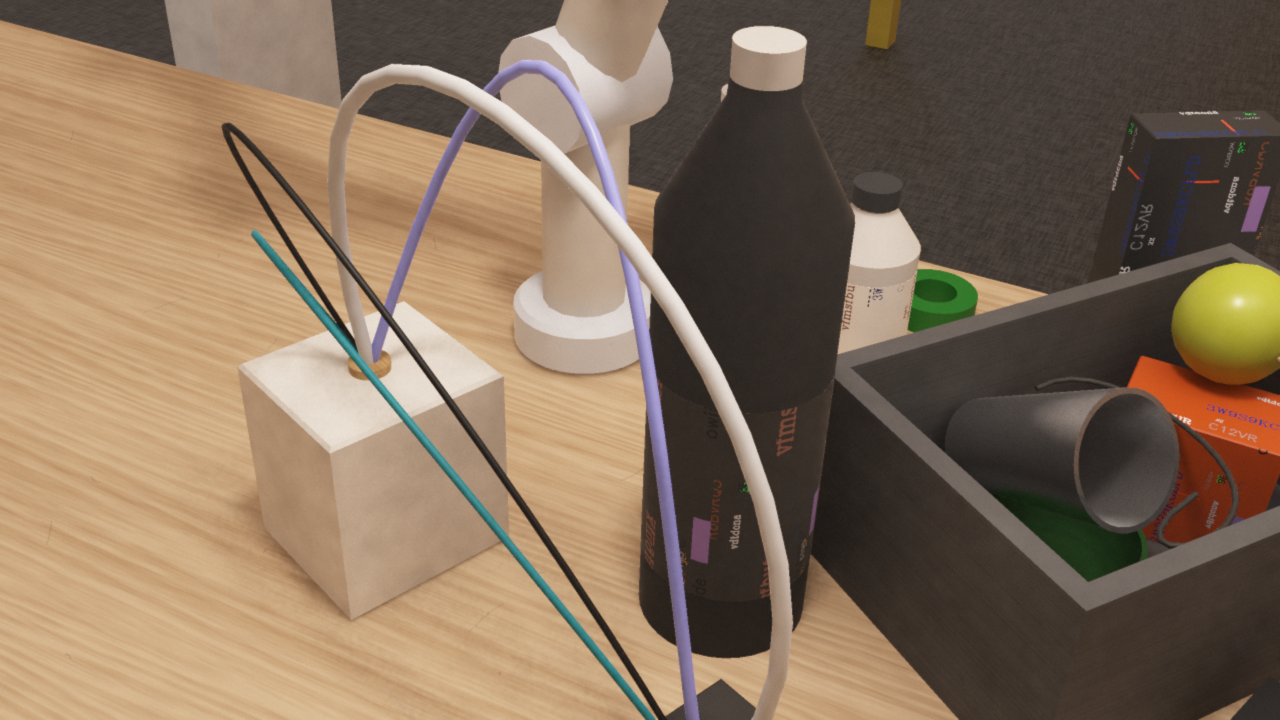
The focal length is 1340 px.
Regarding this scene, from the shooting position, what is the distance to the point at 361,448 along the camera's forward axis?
2.115ft

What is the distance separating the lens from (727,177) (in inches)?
21.70

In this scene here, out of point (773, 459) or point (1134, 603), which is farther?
point (773, 459)

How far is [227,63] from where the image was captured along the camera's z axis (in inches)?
83.23

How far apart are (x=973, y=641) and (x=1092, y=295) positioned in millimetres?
234

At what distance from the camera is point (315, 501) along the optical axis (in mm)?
671

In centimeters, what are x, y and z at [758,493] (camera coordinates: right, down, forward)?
(4.3, 4.8, 48.1)

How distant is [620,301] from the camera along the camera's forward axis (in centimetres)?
89.1

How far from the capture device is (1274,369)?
28.67 inches

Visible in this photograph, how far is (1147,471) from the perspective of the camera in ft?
2.25

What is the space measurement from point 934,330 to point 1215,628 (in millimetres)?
204

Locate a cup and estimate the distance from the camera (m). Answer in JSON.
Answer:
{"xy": [1046, 448], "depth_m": 0.661}

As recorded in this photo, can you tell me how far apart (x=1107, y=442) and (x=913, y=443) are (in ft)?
0.44

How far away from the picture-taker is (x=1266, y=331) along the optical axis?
0.71m

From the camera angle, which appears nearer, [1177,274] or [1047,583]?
[1047,583]

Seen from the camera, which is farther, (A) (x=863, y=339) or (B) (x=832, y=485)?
(A) (x=863, y=339)

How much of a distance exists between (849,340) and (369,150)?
19.77 inches

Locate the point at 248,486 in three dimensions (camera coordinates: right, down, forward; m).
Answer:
(-0.228, 0.074, 0.783)
